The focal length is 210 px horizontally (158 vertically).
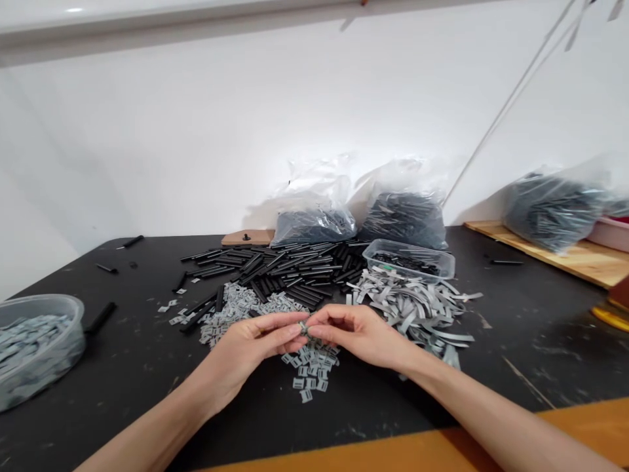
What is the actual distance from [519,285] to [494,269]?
0.063 m

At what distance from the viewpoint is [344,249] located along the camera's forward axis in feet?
1.702

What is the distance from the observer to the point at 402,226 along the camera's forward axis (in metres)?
0.507

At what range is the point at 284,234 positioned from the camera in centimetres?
55.1

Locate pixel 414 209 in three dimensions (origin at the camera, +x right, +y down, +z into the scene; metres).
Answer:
(0.225, -0.080, 0.469)

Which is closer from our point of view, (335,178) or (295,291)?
(295,291)

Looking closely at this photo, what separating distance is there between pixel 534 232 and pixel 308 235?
2.078 ft

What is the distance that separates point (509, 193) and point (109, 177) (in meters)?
1.262

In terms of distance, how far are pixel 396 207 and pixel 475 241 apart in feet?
1.256

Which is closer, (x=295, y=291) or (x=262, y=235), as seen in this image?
(x=295, y=291)

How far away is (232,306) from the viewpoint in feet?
1.165

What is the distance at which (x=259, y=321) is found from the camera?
0.258 m

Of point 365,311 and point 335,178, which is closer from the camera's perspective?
point 365,311

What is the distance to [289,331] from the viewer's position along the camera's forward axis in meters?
0.255

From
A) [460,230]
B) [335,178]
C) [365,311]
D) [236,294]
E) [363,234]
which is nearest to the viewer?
[365,311]

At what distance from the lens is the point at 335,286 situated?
16.70 inches

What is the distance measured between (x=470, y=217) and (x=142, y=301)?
994mm

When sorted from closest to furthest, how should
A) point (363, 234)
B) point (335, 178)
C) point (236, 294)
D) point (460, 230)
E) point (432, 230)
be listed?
1. point (236, 294)
2. point (335, 178)
3. point (432, 230)
4. point (363, 234)
5. point (460, 230)

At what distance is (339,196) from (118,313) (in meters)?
0.529

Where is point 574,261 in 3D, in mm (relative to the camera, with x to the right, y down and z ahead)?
(641, 84, 514)

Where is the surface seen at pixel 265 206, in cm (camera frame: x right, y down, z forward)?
(-14.7, -12.0, 61.9)

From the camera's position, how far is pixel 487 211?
0.731 m

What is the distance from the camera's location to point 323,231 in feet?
1.765
